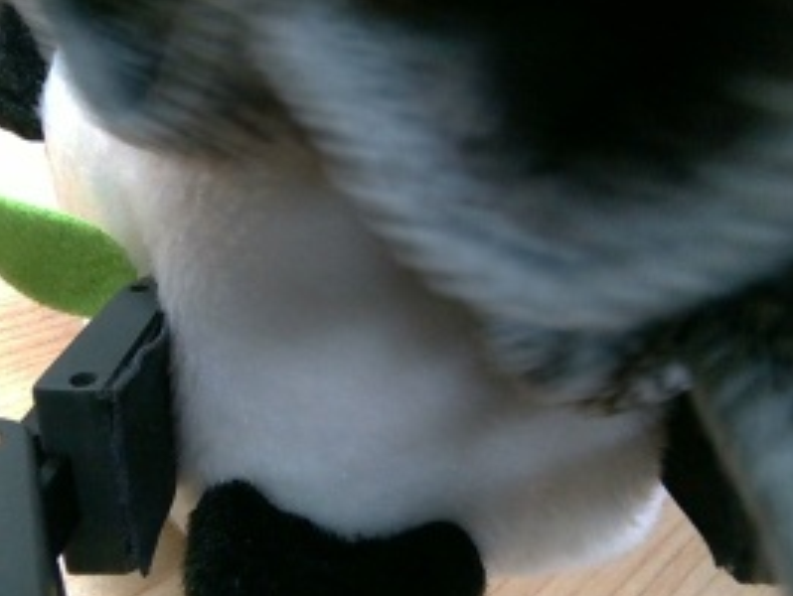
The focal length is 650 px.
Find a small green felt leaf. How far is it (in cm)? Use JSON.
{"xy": [58, 257], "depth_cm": 9.9}
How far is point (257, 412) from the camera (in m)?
0.07
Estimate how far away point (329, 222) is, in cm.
7.4
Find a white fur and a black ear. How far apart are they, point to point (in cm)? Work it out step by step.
White fur: pixel (350, 406), depth ≈ 7.9 cm
Black ear: pixel (311, 594), depth ≈ 6.7 cm
Gap across the image ≈ 1.8 cm
Depth gap = 7.9 − 6.7 = 1.2 cm
Total distance = √(gap across the image² + depth gap²) = √(1.8² + 1.2²) = 2.2 cm
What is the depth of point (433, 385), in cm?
7.8
